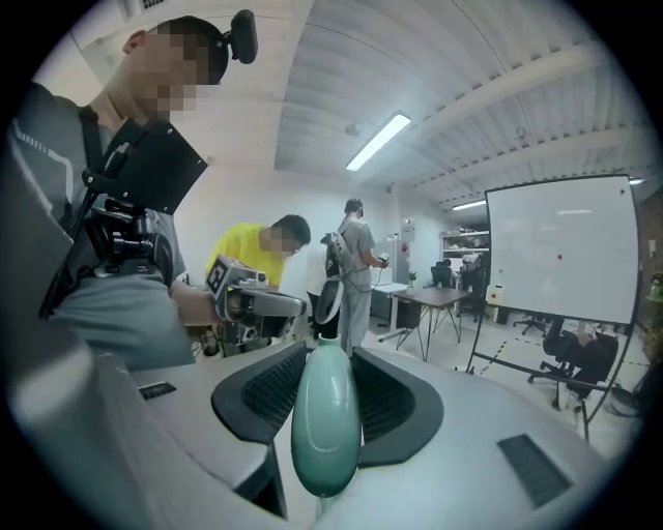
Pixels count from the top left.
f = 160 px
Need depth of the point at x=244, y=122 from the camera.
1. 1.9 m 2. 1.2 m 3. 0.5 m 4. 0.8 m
1
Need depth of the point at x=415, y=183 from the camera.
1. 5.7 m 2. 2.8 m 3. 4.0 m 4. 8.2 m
3
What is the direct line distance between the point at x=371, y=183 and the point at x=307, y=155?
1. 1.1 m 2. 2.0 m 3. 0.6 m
2
